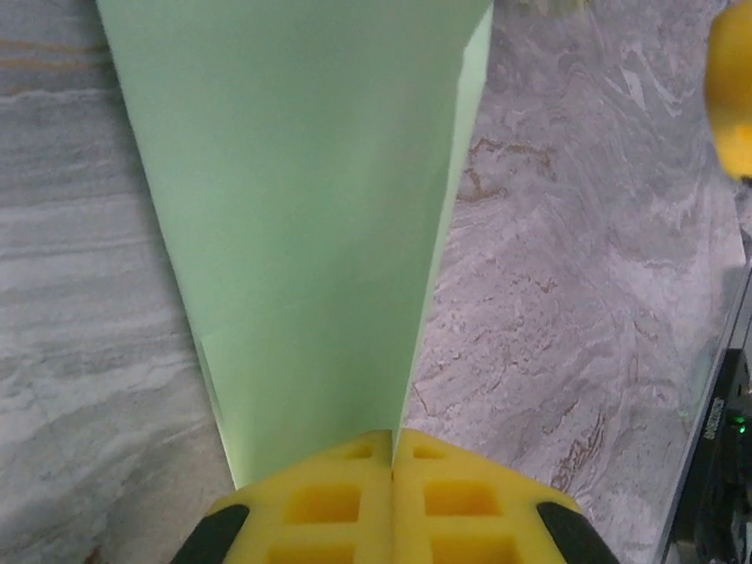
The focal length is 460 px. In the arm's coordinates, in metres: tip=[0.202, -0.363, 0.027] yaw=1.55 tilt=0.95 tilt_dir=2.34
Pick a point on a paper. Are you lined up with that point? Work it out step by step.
Paper: at (303, 128)
Going straight down, the gripper lands at: (349, 448)
Error right in the image ~ -0.021 m
Error up in the image ~ 0.064 m
Image right, in the arm's axes = (cos(yaw), sin(yaw)) = (cos(1.55), sin(1.55)) = (0.021, 1.000)
Image up, in the arm's axes = (-sin(yaw), cos(yaw)) = (-1.000, 0.021)
Move = error right * image right + error up * image up = -0.021 * (0.021, 1.000) + 0.064 * (-1.000, 0.021) = (-0.064, -0.020) m
Goal = tip + move = (0.202, -0.363) + (-0.064, -0.020) = (0.138, -0.383) m
Distance to move = sqrt((-0.064)**2 + (-0.020)**2) = 0.067 m
Lined up (within 0.02 m)? 0.067 >= 0.02, so no
